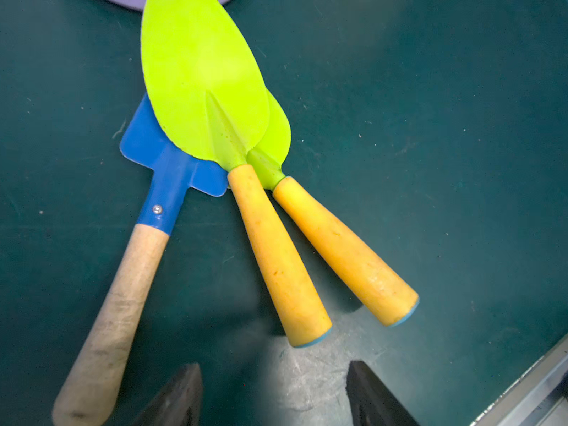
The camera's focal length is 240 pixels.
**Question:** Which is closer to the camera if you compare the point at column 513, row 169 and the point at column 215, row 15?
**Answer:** The point at column 215, row 15.

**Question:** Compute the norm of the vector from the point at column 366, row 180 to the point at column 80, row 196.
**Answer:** Roughly 18.4 centimeters.

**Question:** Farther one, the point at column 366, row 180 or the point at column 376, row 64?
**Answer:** The point at column 376, row 64.

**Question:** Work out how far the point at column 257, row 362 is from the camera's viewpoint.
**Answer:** Roughly 13.0 centimeters.

